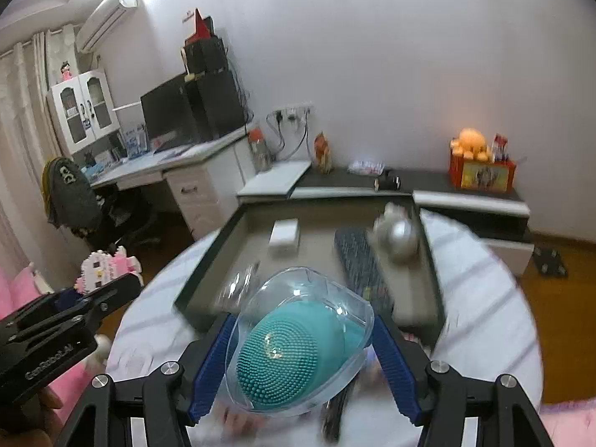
What's the depth of the silver ball ornament in this frame? No need to be exact. Tell me briefly.
Answer:
Around 12 inches.
Between the black remote and the white adapter, which is at greater depth? Tell me briefly.
Answer:
It would be the white adapter.
The white adapter width? No need to be exact. Tell me briefly.
Answer:
About 2 inches across.
Give me the range from the camera to the teal bristled brush. No need to be exact. Tell me briefly.
Answer:
Looks like 4 inches.
dist the teal bristled brush at (295, 347) to the striped white cover at (487, 301)? No need to be exact. Tell me briefly.
Answer:
Around 10 inches, point to point.
